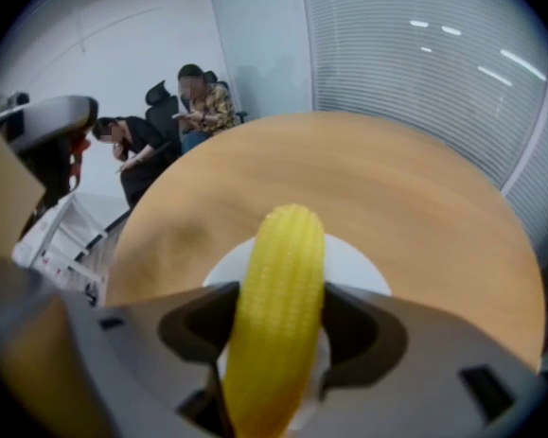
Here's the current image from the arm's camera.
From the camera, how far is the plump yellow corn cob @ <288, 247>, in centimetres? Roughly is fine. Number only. 8
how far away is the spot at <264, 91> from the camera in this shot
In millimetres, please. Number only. 945
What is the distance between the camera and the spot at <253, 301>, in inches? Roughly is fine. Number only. 3
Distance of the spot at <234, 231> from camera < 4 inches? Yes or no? No.
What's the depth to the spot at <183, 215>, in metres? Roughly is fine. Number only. 0.20
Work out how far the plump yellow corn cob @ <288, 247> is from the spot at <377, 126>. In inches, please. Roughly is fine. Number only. 22
